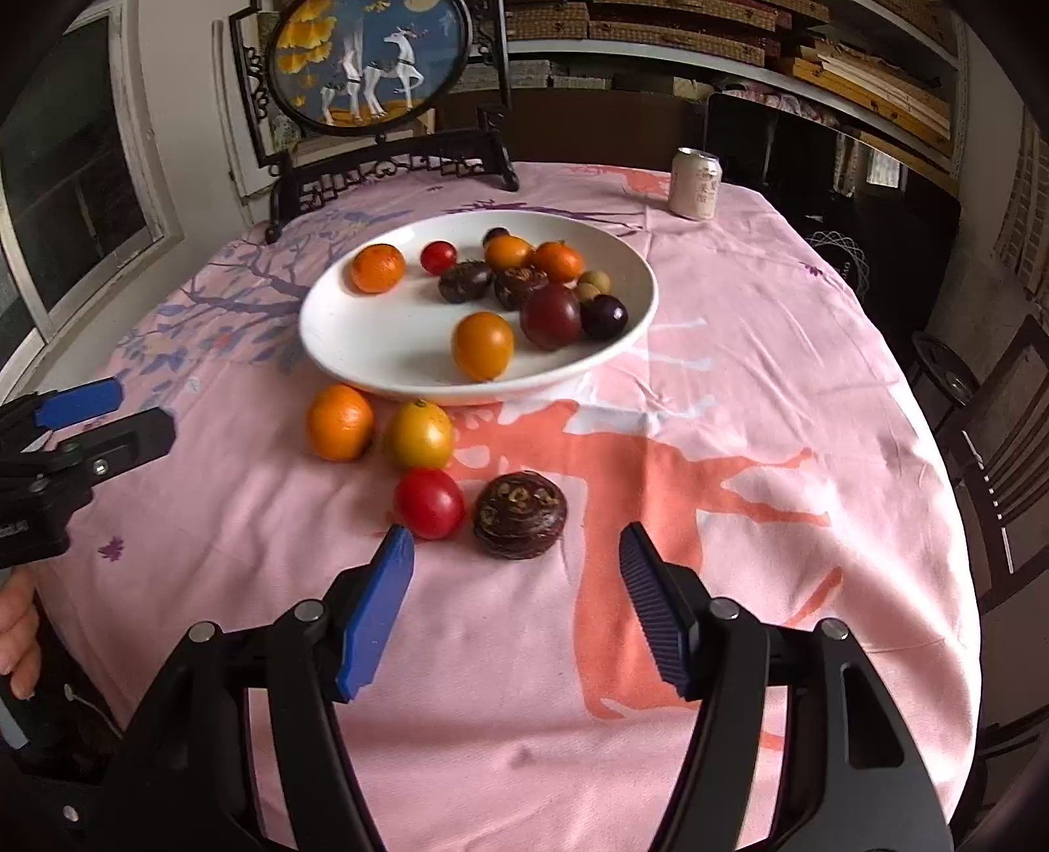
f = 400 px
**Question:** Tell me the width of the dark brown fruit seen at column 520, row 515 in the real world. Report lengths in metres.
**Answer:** The dark brown fruit seen at column 520, row 515: about 0.040 m.

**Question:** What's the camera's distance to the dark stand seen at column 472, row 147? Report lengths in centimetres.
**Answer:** It's roughly 51.5 cm from the lens.

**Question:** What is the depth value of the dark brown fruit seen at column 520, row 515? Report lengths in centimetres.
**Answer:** Somewhere near 16.2 cm.

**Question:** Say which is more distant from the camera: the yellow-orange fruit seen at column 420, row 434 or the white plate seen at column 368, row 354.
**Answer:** the white plate

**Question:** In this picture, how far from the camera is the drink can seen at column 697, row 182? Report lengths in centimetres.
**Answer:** Approximately 39.3 cm.

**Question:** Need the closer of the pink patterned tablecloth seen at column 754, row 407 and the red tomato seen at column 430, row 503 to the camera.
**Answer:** The red tomato is nearer.

